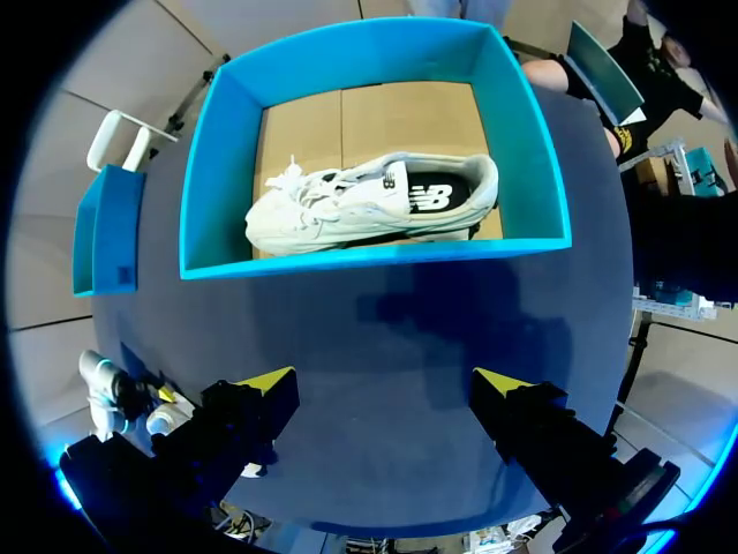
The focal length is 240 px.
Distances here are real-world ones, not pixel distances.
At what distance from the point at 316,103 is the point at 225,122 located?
150 millimetres

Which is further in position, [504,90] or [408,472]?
[408,472]

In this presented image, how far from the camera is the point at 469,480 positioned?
320 millimetres

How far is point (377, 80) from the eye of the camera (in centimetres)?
28.1

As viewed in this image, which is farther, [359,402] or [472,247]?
[359,402]

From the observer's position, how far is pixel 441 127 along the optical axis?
29.1cm

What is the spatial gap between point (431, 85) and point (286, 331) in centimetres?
44.1

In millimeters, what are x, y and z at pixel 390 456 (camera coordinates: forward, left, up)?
(326, -9, -283)

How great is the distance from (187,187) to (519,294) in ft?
1.422

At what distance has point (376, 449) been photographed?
1.072 ft

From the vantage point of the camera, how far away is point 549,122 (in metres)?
0.278

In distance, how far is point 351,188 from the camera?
0.212 metres

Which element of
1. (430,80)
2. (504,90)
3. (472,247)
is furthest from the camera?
(430,80)

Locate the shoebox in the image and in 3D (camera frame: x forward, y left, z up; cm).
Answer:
(375, 257), at (17.3, 0.7, 1.9)

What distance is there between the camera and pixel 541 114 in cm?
15.6

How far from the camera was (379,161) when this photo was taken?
0.656 ft

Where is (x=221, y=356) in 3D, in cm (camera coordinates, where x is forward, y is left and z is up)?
(33.8, 28.1, -12.4)

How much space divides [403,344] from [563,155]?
40.3 cm
